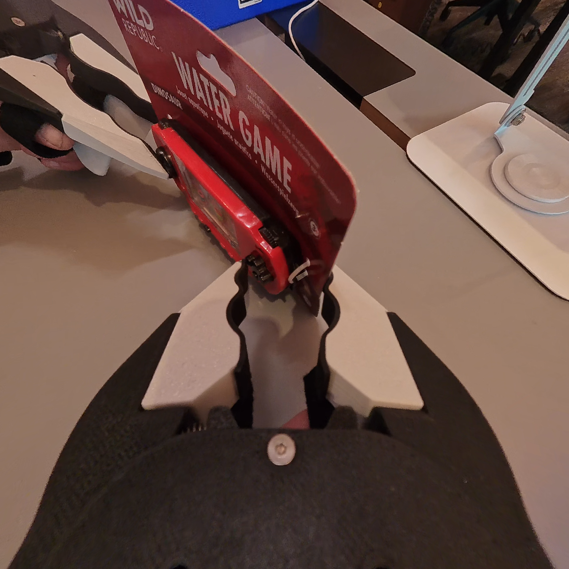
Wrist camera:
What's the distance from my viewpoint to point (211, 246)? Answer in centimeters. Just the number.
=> 22.8
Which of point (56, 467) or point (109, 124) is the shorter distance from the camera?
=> point (56, 467)
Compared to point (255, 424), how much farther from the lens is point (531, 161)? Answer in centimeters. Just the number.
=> 7.5
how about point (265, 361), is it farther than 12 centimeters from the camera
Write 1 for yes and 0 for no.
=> 1
